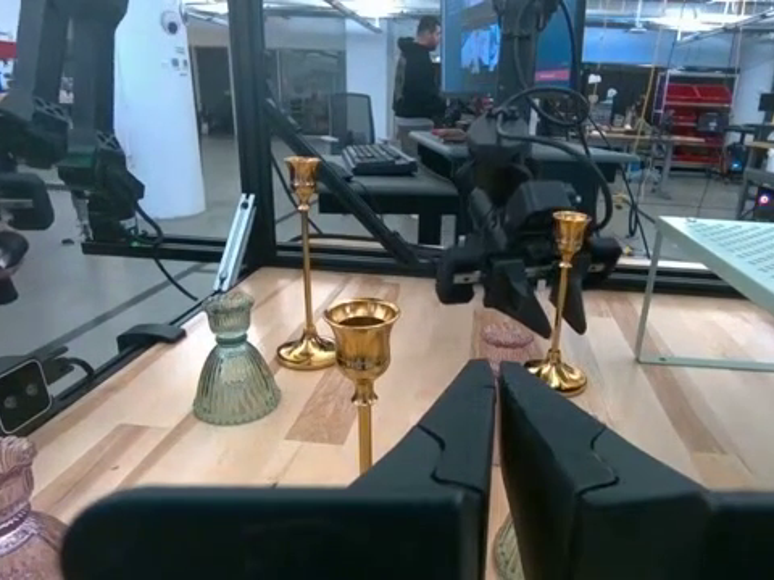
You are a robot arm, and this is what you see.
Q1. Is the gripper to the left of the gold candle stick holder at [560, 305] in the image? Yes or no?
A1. Yes

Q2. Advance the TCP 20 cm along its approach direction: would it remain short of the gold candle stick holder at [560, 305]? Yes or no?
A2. Yes

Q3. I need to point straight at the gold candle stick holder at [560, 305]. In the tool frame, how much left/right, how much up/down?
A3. 9.0 cm right; 12.0 cm down

